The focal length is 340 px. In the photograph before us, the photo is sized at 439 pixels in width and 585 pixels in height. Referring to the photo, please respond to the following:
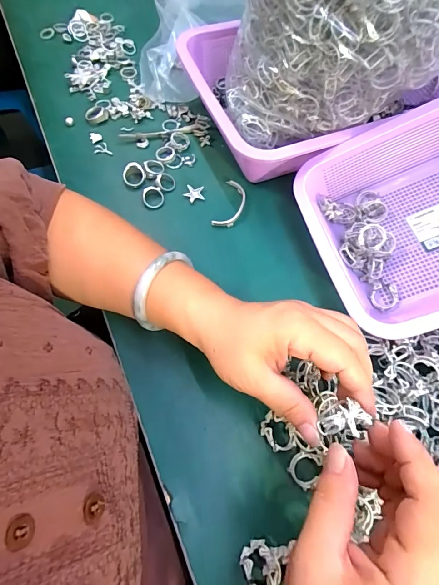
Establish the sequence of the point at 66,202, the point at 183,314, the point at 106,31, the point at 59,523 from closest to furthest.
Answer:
the point at 59,523 < the point at 183,314 < the point at 66,202 < the point at 106,31

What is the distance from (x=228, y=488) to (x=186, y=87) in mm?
461

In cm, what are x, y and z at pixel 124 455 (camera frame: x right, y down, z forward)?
(-6.5, 10.9, 25.3)

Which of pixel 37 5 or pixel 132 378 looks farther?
pixel 37 5

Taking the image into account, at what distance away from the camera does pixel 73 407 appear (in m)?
0.226

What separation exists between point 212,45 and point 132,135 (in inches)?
5.96

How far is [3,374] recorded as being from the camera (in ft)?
0.644

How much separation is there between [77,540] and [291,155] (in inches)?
12.77

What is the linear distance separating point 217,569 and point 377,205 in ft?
1.143

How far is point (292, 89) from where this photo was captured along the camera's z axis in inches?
11.84

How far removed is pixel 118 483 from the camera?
0.238m

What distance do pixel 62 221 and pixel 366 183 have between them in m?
0.313

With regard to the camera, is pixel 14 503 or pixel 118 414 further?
pixel 118 414

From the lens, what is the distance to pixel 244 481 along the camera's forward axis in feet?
0.954

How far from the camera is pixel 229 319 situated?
0.235m

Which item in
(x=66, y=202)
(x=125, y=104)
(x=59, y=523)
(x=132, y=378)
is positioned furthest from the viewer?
(x=125, y=104)

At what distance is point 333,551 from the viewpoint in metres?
0.183

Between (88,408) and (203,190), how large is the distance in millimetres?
254

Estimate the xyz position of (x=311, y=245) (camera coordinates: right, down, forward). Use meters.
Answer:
(0.102, -0.054, 0.375)

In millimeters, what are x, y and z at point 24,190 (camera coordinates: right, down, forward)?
(-144, -77, 247)

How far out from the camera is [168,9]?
40.8 cm

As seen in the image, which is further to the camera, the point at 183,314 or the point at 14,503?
the point at 183,314

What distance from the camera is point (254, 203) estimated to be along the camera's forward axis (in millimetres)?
390
